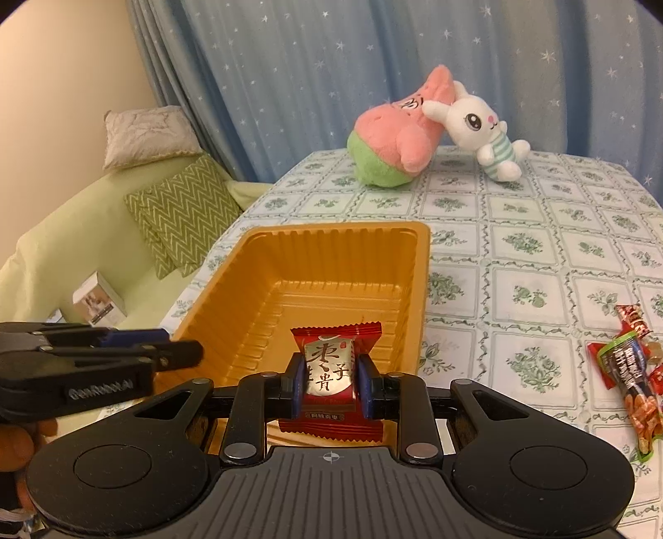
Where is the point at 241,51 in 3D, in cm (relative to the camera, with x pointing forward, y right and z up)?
(87.8, -33.0, 88.1)

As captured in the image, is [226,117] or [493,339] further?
[226,117]

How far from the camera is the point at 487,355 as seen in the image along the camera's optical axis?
0.24 m

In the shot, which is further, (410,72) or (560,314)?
(410,72)

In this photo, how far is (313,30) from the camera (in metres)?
0.67

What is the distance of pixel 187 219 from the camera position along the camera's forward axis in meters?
1.07

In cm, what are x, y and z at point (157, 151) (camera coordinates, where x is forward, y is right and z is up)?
(104.2, -70.8, 55.3)

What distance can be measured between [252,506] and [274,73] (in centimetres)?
113.9

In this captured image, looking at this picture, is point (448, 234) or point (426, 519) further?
point (448, 234)

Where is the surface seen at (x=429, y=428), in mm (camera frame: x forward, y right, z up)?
(65, 23, -33)

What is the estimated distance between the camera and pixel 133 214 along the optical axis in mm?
1023

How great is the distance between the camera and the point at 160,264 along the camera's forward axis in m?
1.10

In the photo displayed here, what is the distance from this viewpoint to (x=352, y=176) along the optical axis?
57.2 cm

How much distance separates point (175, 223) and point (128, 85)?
2.918 ft

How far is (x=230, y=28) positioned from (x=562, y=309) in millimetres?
1297

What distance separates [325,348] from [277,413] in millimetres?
54

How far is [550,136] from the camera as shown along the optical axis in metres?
0.49

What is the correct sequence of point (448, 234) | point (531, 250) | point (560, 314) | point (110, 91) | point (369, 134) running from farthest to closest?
1. point (110, 91)
2. point (369, 134)
3. point (448, 234)
4. point (531, 250)
5. point (560, 314)

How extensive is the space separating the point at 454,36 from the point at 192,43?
1.07 m

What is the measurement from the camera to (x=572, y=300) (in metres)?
0.25

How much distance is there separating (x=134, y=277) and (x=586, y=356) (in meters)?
1.39

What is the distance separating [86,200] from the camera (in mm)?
899

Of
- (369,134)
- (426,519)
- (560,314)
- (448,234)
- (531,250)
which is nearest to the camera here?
(426,519)
